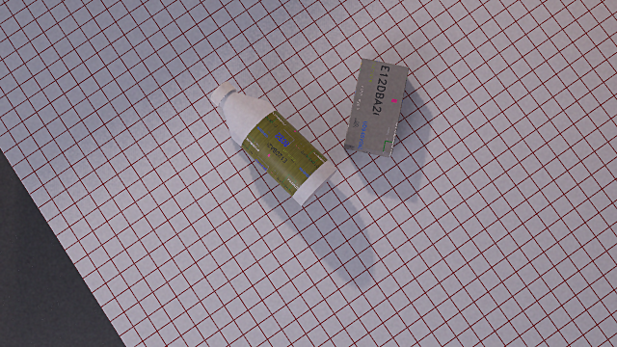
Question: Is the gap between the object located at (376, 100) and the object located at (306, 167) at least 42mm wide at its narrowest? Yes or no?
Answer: no

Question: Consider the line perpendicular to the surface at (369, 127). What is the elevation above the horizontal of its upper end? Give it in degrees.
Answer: 90°

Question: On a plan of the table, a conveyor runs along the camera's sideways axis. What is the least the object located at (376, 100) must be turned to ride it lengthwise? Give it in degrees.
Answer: 78°

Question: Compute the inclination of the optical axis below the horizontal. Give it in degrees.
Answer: 84°

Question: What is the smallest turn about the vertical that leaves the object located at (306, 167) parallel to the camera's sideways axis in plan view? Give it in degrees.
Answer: 44°

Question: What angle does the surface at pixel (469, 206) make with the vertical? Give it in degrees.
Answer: 90°

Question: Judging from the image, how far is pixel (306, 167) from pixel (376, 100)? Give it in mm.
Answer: 119mm

